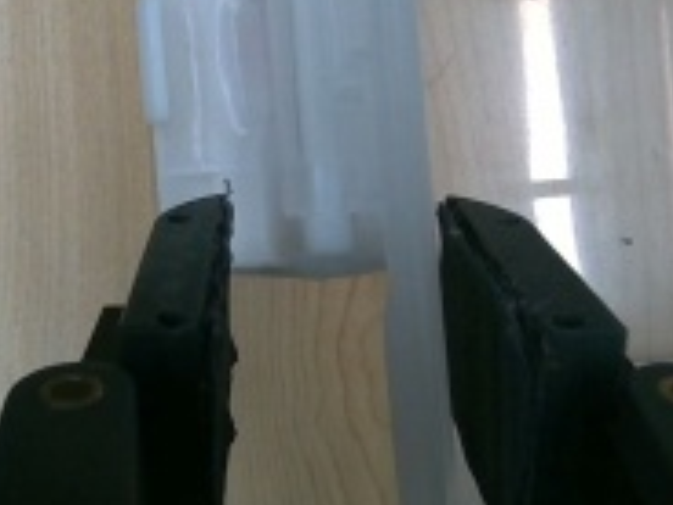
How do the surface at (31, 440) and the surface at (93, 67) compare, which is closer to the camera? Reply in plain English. Of the surface at (31, 440) and the surface at (93, 67), the shallower in depth is the surface at (31, 440).
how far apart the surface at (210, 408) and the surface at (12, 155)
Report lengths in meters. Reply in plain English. The 3D distance between the surface at (210, 408) and the surface at (12, 155) comes to 0.121 metres.
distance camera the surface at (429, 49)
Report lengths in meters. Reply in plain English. Measured from the camera, the surface at (429, 49) is 0.171 metres away.
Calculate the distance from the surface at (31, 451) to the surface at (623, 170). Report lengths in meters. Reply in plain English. Between the surface at (31, 451) and the surface at (623, 170), the distance is 0.142 metres.
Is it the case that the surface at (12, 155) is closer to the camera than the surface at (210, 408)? no
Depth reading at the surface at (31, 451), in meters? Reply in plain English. The z-distance from the camera to the surface at (31, 451) is 0.062 metres.
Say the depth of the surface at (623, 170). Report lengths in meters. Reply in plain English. The camera sees the surface at (623, 170) at a depth of 0.172 metres.
